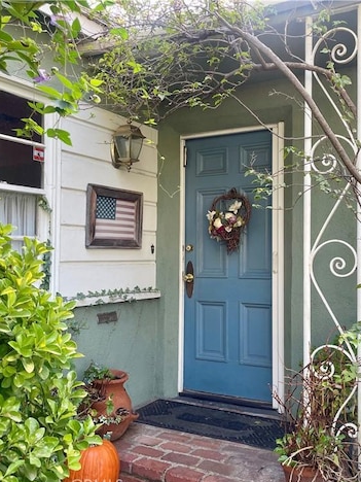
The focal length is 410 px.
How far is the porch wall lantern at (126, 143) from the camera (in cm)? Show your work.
Edges: (129, 122), (129, 170)
Actual span: about 37.6 cm
Span in pixels = 170 - 122 = 48 px
Distance from the camera = focal length * actual span / span in pixels = 410 * 37.6 / 48 = 321.2 cm
